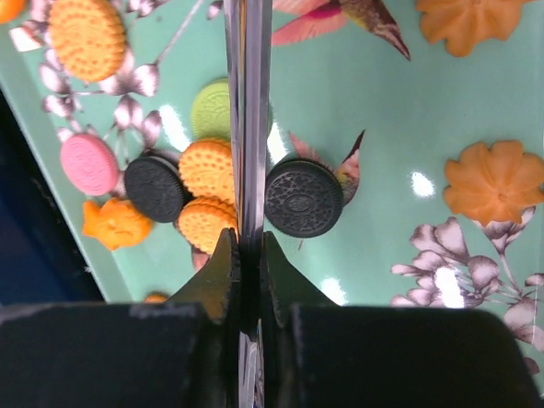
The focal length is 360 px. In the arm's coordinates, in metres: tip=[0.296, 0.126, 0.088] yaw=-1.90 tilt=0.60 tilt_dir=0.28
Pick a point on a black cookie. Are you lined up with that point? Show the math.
Black cookie: pixel (303, 191)
Spot straight below the gripper: (290, 191)
Gap right in the picture ≈ 0.008 m
Gap up in the picture ≈ 0.001 m
Picture right, in the arm's axes = (cos(yaw), sin(yaw)) = (cos(-1.90), sin(-1.90)) = (-0.323, -0.946)
Picture up, in the arm's axes = (-sin(yaw), cos(yaw)) = (0.946, -0.323)
Move = gap right * picture right + gap up * picture up = 0.008 * (-0.323, -0.946) + 0.001 * (0.946, -0.323) = (-0.002, -0.008) m
New position = tip + move = (0.296, 0.126) + (-0.002, -0.008) = (0.294, 0.118) m
Distance to move = sqrt((-0.002)^2 + (-0.008)^2) = 0.008 m
Lined up (within 0.02 m)? 0.008 < 0.02, so yes
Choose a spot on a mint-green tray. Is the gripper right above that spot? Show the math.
Mint-green tray: pixel (341, 83)
Spot straight below the gripper: (290, 191)
Gap right in the picture ≈ 0.022 m
Gap up in the picture ≈ 0.056 m
Picture right, in the arm's axes = (cos(yaw), sin(yaw)) = (cos(-1.90), sin(-1.90)) = (-0.323, -0.946)
Picture up, in the arm's axes = (-sin(yaw), cos(yaw)) = (0.946, -0.323)
Move = gap right * picture right + gap up * picture up = 0.022 * (-0.323, -0.946) + 0.056 * (0.946, -0.323) = (0.046, -0.039) m
New position = tip + move = (0.296, 0.126) + (0.046, -0.039) = (0.342, 0.087) m
Distance to move = sqrt(0.046^2 + (-0.039)^2) = 0.060 m
Lined up (within 0.02 m)? 0.060 >= 0.02, so no
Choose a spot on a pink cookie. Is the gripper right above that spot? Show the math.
Pink cookie: pixel (88, 161)
Spot straight below the gripper: (290, 191)
Gap right in the picture ≈ -0.145 m
Gap up in the picture ≈ 0.000 m
Picture right, in the arm's axes = (cos(yaw), sin(yaw)) = (cos(-1.90), sin(-1.90)) = (-0.323, -0.946)
Picture up, in the arm's axes = (-sin(yaw), cos(yaw)) = (0.946, -0.323)
Move = gap right * picture right + gap up * picture up = -0.145 * (-0.323, -0.946) + 0.000 * (0.946, -0.323) = (0.047, 0.137) m
New position = tip + move = (0.296, 0.126) + (0.047, 0.137) = (0.343, 0.263) m
Distance to move = sqrt(0.047^2 + 0.137^2) = 0.145 m
Lined up (within 0.02 m)? 0.145 >= 0.02, so no
